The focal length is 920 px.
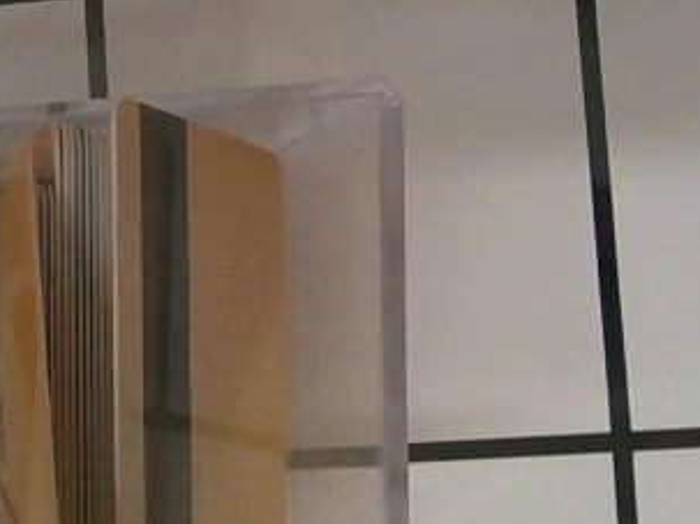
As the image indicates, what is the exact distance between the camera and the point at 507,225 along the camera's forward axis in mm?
189

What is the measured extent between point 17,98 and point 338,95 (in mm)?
66

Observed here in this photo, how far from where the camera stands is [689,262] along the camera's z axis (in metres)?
0.192

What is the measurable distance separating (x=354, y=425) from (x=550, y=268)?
0.050m

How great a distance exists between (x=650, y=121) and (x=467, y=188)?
38 mm

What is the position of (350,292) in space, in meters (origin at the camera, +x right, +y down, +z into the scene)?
(0.000, 0.006, 0.186)

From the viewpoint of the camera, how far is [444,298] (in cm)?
18.8

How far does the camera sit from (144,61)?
185 millimetres

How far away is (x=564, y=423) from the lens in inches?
7.43

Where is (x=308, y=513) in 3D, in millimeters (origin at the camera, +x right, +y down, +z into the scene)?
(-9, 51, 184)

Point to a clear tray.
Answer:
(350, 285)

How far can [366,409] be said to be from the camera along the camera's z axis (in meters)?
0.186

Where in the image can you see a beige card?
(234,352)

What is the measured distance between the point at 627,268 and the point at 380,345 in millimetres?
51

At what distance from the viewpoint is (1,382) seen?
0.123 metres

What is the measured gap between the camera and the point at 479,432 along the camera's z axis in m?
0.187

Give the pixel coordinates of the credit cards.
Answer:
(61, 375)
